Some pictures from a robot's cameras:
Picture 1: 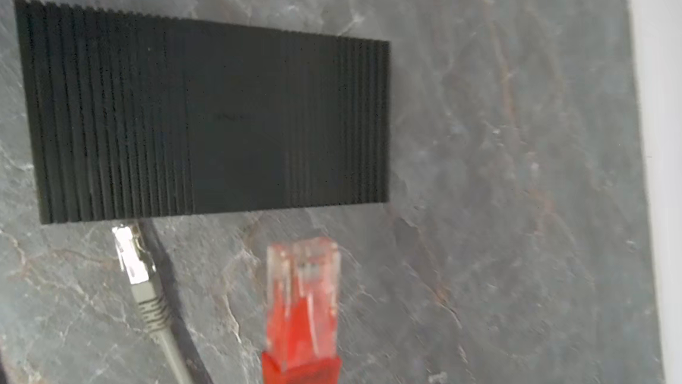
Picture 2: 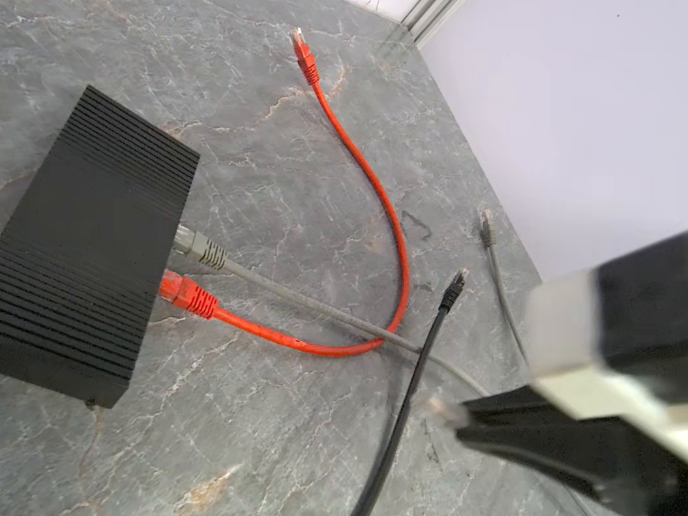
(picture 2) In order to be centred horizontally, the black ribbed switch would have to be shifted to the right.
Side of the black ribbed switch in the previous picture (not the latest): left.
